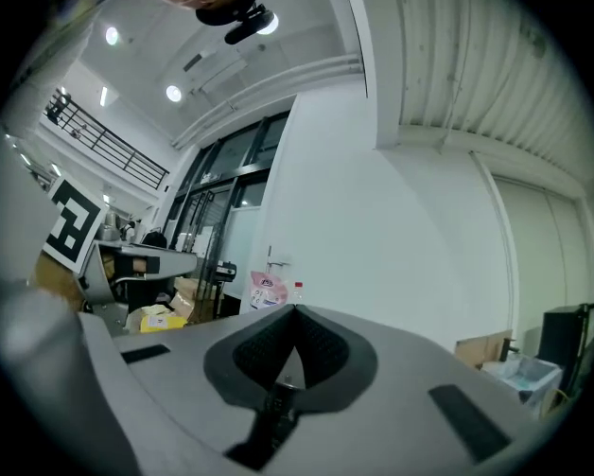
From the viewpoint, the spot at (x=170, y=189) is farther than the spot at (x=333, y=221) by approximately 204.8 centimeters.
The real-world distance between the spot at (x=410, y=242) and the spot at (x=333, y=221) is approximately 58.1 centimeters.
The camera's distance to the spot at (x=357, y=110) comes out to 138.1 centimeters.
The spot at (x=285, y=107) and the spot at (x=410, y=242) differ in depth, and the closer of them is the spot at (x=410, y=242).
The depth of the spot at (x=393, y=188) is 97.6 centimeters.
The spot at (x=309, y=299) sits 99.2 centimeters from the camera.
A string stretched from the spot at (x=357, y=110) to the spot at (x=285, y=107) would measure 197.5 centimeters.
